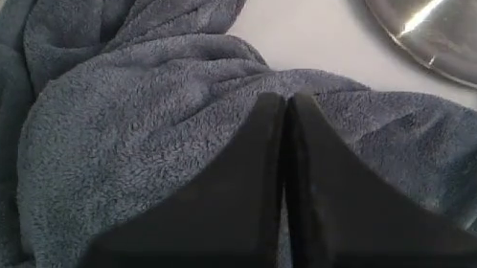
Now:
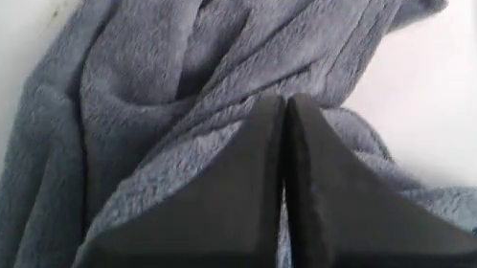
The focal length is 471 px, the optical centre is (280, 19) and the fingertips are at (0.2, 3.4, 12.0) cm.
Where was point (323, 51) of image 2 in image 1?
out of view
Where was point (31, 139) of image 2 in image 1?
out of view
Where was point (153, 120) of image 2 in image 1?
[81, 55]
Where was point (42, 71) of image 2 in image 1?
out of view
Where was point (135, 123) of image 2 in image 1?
[67, 59]
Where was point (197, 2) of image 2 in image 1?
out of view
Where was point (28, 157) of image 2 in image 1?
out of view
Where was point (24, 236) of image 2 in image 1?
out of view
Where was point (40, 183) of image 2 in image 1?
[0, 106]
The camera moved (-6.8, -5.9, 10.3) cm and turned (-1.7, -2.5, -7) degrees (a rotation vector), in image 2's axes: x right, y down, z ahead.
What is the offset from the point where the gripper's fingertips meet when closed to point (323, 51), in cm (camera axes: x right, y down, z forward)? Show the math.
Same point in image 1: out of view, so can't triangulate
Depth: about 30.4 cm
Right of the camera = (x - centre x) * depth / focal length = (323 - 280) * 30.4 / 471 = 2.8 cm
Down from the camera = (y - centre y) * depth / focal length = (51 - 19) * 30.4 / 471 = 2.1 cm
From the fingertips = (right, down, depth) - fingertips = (2.8, 2.1, 30.4) - (0.2, 3.4, 12.0) = (2.6, -1.3, 18.4) cm
If I closed now, would that point be between the fingertips? no
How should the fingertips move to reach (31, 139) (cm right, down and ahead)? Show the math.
Same point in image 1: out of view, so can't triangulate
Depth: about 27.0 cm
Right of the camera: about -14.1 cm
Down from the camera: about 6.8 cm
From the fingertips = (right, down, depth) - fingertips = (-14.1, 6.8, 27.0) - (0.2, 3.4, 12.0) = (-14.3, 3.4, 15.0) cm
If I closed now, would that point be between the fingertips? no
